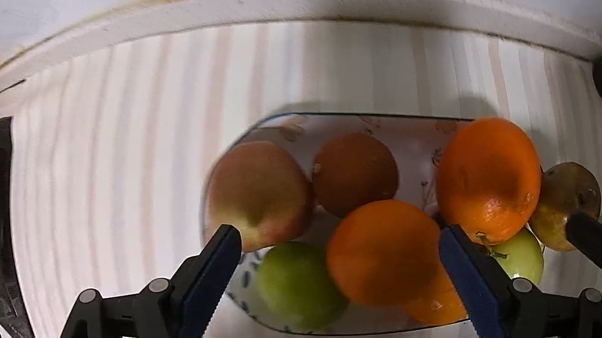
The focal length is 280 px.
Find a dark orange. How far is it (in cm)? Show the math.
Location: (355, 173)
Opposite edges: (313, 187), (393, 156)
Span in the image = √((393 − 313)² + (187 − 156)²) = 86 px
Physical span ≈ 5.2 cm
Distance from the camera = focal length × physical span ÷ span in the image = 280 × 5.2 ÷ 86 = 16.9 cm
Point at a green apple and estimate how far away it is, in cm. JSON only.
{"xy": [298, 285], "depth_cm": 14.4}
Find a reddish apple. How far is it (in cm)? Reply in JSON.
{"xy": [259, 191], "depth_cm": 14.1}
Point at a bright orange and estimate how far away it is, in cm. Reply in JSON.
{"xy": [385, 253], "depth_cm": 12.2}
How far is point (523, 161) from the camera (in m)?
0.140
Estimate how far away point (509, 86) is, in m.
0.235
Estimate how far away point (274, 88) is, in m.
0.220
